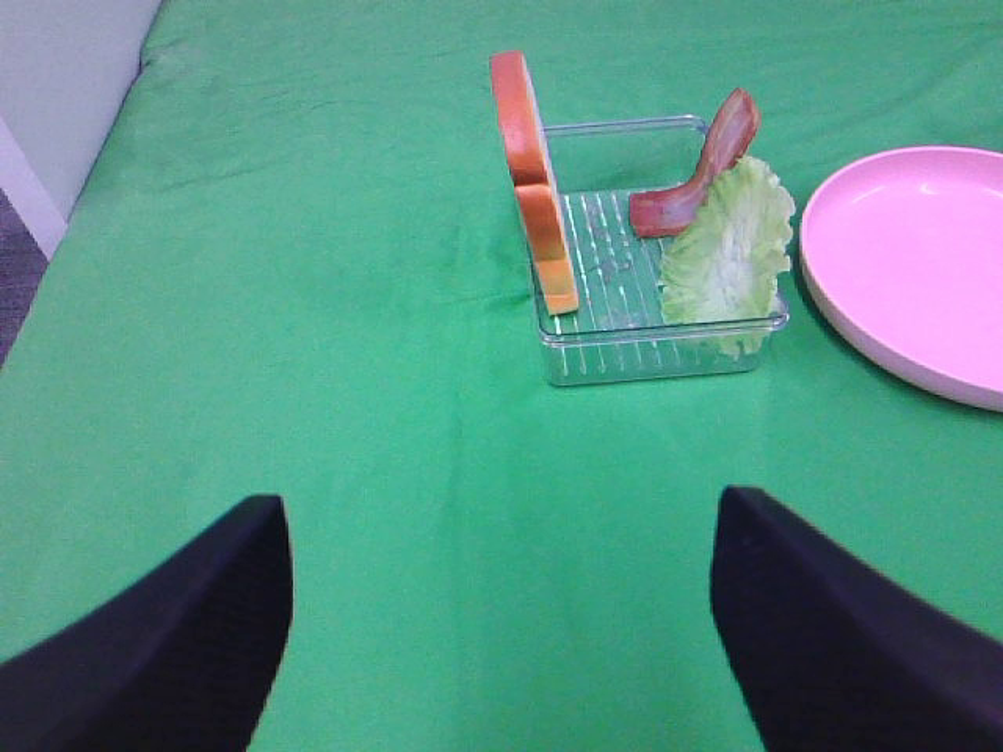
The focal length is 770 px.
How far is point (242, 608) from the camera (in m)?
0.099
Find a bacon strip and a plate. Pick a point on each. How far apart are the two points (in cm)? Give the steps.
Bacon strip: pixel (660, 212), depth ≈ 53.1 cm
Plate: pixel (903, 227), depth ≈ 50.7 cm
Difference in the image plane ≈ 15.3 cm
Depth difference = 53.1 − 50.7 = 2.4 cm
Total distance = √(difference in the image plane² + depth difference²) = √(15.3² + 2.4²) = 15.5 cm
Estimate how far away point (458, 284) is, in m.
0.500
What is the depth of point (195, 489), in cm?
40.8
